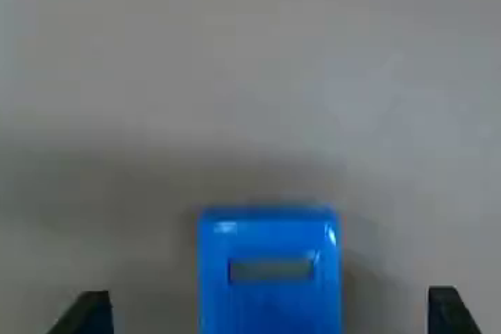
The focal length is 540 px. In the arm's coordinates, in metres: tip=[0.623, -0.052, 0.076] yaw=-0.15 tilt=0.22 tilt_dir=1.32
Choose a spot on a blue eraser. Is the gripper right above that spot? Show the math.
Blue eraser: pixel (269, 318)
Spot straight below the gripper: (278, 269)
Error right in the image ≈ -0.003 m
Error up in the image ≈ -0.017 m
Image right, in the arm's axes = (cos(yaw), sin(yaw)) = (cos(-0.15), sin(-0.15)) = (0.989, -0.149)
Image up, in the arm's axes = (-sin(yaw), cos(yaw)) = (0.149, 0.989)
Move = error right · image right + error up · image up = -0.003 · (0.989, -0.149) + (-0.017) · (0.149, 0.989) = (-0.005, -0.016) m
Goal = tip + move = (0.623, -0.052) + (-0.005, -0.016) = (0.618, -0.068) m
Distance to move = √((-0.005)² + (-0.016)²) = 0.017 m
Lined up (within 0.02 m)? 0.017 < 0.02, so yes
